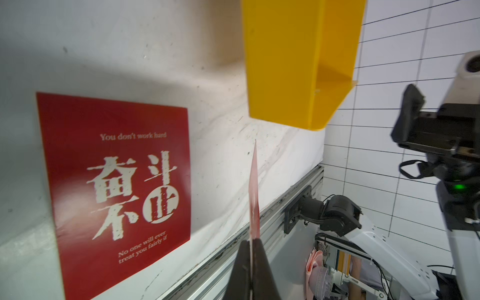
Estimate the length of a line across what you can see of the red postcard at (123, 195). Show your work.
Real span ~ 13.8 cm
Endpoints: (111, 100), (134, 273)
Apparent span = sqrt((134 - 111)**2 + (273 - 100)**2) = 175 px
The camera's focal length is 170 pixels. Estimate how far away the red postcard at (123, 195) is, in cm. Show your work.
Distance from the camera = focal length * real span / apparent span = 170 * 13.8 / 175 = 13.4 cm
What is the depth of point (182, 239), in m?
0.187
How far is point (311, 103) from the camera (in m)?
0.118
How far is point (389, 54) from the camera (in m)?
0.559
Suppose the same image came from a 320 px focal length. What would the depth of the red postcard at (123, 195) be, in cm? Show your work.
Distance from the camera = focal length * real span / apparent span = 320 * 13.8 / 175 = 25.2 cm
